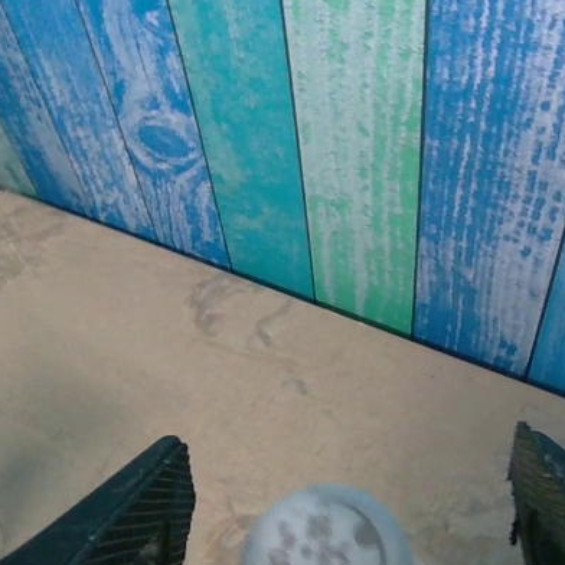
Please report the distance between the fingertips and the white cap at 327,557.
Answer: around 1.5 centimetres
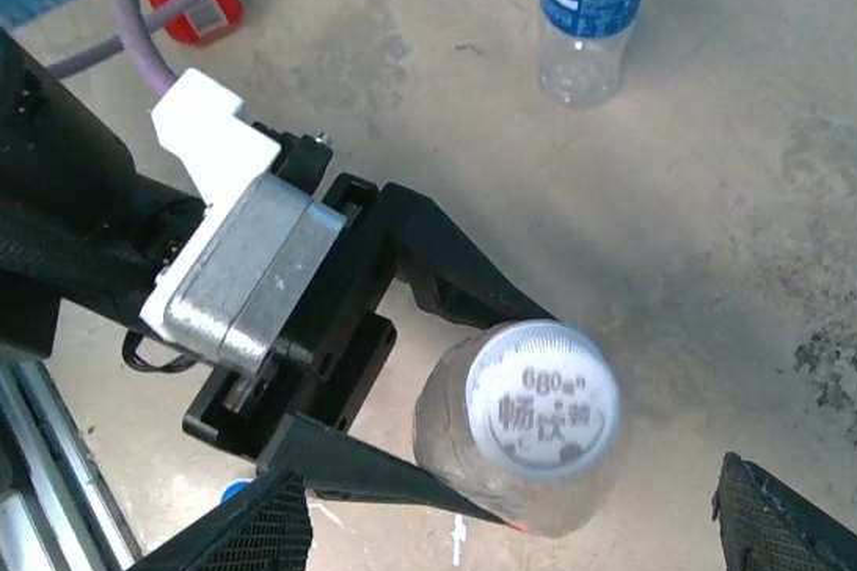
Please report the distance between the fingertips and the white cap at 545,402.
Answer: around 2.5 centimetres
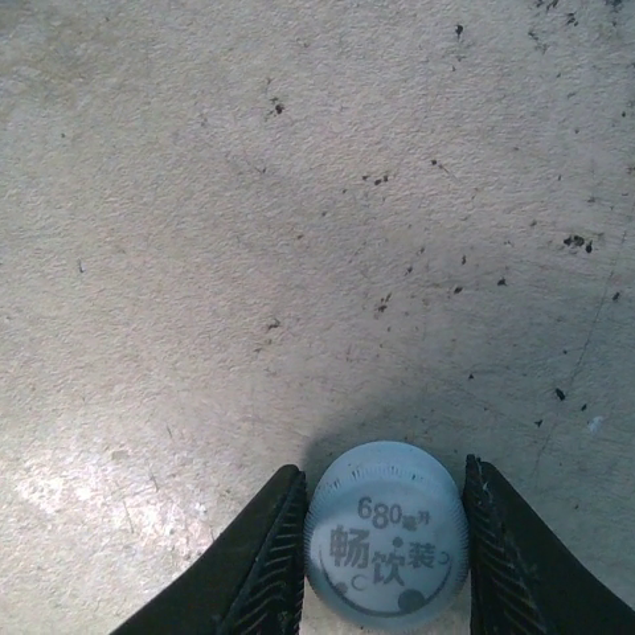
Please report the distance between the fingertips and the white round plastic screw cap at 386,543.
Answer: around 1.1 centimetres
